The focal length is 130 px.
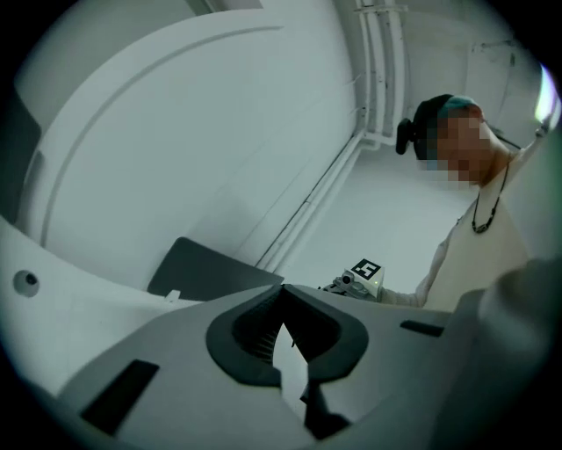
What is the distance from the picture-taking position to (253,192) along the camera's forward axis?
0.602 m

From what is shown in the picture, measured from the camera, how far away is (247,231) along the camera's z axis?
26.59 inches

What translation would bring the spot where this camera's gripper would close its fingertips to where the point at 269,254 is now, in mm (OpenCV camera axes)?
(-87, 167, 764)

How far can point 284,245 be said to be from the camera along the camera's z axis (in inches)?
34.26

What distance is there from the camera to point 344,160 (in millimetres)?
1111

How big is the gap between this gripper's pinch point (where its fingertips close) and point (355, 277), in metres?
0.225

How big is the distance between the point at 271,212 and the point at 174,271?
548mm

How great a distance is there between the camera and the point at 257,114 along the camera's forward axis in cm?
43.9

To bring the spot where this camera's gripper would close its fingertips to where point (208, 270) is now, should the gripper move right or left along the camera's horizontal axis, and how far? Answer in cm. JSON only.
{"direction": "left", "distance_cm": 27.3}

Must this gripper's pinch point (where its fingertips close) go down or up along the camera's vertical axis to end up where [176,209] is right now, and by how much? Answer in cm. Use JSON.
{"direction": "up", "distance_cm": 9.4}

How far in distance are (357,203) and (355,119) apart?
93.6 cm

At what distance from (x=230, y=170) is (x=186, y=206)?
0.208 m

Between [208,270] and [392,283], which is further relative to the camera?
[392,283]

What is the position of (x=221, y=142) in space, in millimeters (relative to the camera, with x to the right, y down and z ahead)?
(-205, -274, 399)

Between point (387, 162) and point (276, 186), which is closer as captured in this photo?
point (276, 186)

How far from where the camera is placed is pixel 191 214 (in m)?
0.426

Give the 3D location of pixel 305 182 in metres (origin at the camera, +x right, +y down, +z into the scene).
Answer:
(0.167, -0.272, 0.889)

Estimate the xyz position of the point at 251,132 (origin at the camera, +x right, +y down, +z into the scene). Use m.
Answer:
(-0.116, -0.353, 0.460)

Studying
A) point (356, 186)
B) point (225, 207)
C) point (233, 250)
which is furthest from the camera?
point (356, 186)

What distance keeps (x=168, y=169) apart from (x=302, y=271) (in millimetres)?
1025

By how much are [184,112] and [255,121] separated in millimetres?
264

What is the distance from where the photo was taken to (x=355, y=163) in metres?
1.340

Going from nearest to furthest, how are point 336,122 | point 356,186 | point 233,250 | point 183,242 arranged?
1. point 183,242
2. point 233,250
3. point 336,122
4. point 356,186

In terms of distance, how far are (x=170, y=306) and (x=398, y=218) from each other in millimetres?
1560

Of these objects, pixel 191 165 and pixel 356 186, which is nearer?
pixel 191 165

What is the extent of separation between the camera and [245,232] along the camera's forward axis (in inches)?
26.26

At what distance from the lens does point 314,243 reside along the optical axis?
108.0 cm
